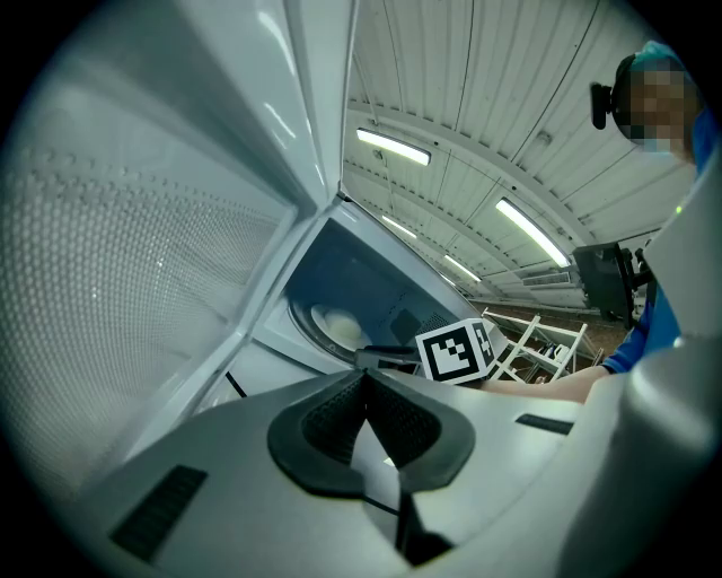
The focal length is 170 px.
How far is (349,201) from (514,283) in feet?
14.95

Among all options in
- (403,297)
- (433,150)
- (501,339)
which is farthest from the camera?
(433,150)

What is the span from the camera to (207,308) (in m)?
0.09

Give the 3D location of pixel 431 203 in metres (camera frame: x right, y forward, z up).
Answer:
(1.491, 3.259, 1.780)

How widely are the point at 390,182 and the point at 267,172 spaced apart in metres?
4.14

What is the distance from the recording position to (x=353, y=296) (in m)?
0.52

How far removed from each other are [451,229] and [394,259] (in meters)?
3.88

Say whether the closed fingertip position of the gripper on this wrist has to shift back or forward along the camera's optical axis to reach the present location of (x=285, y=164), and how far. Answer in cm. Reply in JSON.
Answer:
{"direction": "back", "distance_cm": 5.2}

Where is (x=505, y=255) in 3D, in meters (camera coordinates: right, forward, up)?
(2.973, 2.862, 0.655)

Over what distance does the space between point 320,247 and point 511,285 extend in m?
4.60

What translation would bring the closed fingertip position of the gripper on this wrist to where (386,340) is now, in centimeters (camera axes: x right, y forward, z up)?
(6.1, 34.1, -9.1)

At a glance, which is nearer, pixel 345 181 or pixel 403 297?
pixel 403 297

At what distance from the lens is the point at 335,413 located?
73 mm

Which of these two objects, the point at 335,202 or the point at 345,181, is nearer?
the point at 335,202

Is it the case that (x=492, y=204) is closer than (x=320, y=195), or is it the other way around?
(x=320, y=195)

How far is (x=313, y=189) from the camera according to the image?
0.334 ft

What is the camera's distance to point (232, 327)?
15.4cm

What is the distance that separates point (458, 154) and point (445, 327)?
258.7 cm

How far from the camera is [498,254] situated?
9.608 feet

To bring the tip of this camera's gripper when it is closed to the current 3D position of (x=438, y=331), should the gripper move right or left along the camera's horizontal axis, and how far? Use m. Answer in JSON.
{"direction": "right", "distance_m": 0.079}

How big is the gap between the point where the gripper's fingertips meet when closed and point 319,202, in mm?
139

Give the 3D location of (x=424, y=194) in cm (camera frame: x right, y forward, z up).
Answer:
(129.7, 311.8, 189.8)

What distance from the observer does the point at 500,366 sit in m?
2.16

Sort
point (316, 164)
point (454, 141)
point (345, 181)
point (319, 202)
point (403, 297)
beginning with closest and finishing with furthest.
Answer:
1. point (316, 164)
2. point (319, 202)
3. point (403, 297)
4. point (454, 141)
5. point (345, 181)

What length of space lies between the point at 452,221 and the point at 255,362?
3896mm

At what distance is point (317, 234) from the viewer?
0.675ft

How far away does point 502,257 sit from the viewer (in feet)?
9.52
